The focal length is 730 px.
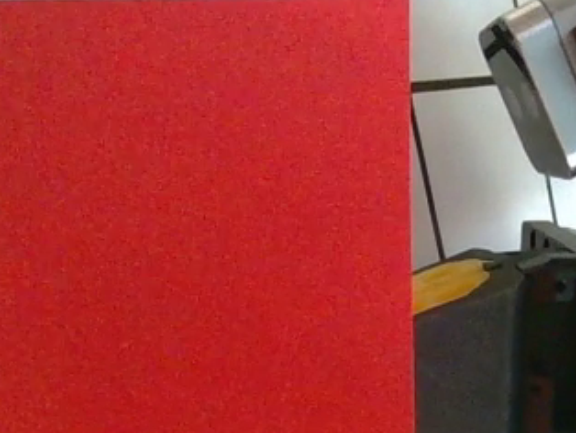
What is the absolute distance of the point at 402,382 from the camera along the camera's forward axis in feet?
0.31

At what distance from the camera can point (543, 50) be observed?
6.30 inches

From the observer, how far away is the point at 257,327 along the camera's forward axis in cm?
9.6

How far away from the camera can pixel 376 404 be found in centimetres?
9.6

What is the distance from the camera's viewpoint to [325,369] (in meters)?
0.10

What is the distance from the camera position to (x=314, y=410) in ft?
0.32

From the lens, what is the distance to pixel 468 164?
28.2 cm

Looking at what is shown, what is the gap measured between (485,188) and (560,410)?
0.453 ft

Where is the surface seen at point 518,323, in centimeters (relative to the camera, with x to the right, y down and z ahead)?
(5.2, 2.4, 15.8)

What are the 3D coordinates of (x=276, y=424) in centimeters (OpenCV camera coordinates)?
(-0.2, 2.8, 9.7)

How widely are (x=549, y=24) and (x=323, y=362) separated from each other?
0.337 ft

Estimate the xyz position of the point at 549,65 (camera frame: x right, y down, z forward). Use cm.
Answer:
(5.8, -3.4, 16.0)

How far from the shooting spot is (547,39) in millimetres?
160

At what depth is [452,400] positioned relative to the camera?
160 mm
